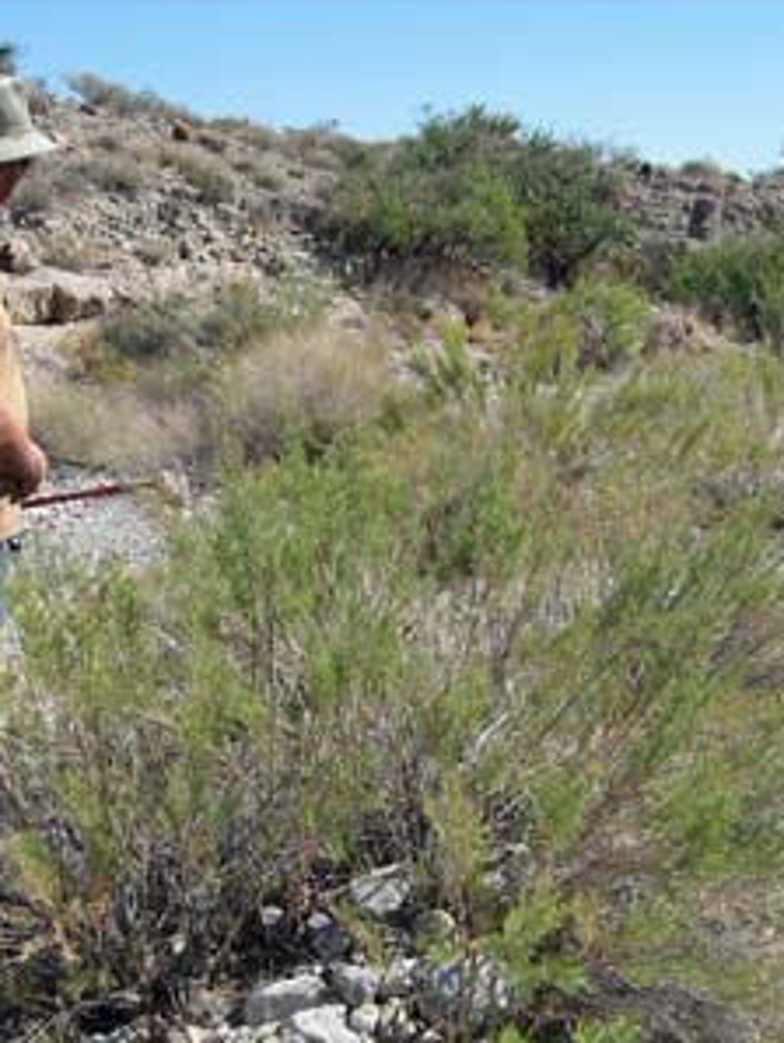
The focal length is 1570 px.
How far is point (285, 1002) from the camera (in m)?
3.459
